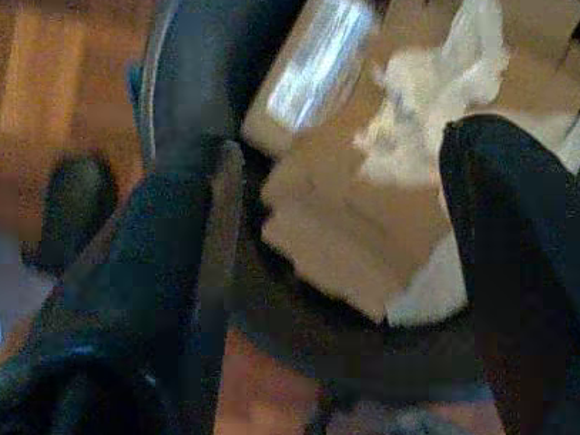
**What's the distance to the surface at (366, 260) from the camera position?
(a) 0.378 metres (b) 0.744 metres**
a

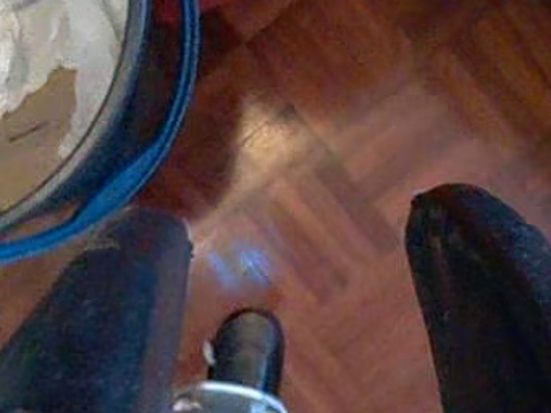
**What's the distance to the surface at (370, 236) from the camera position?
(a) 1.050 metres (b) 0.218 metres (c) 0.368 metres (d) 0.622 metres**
d

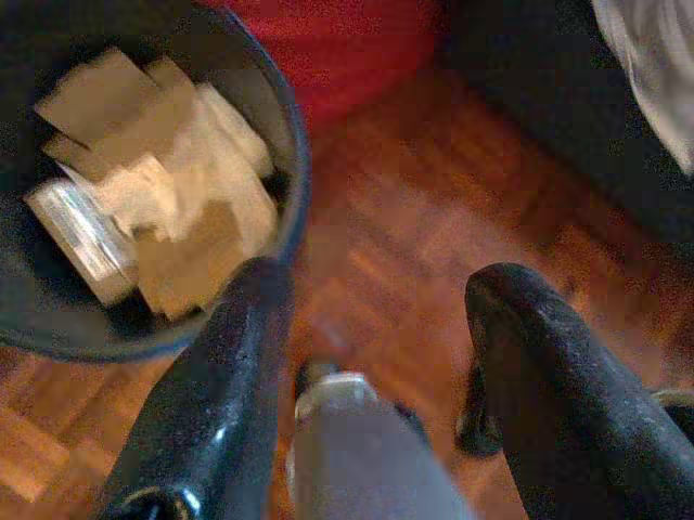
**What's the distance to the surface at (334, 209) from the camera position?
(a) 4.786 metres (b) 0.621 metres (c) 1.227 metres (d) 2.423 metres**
b

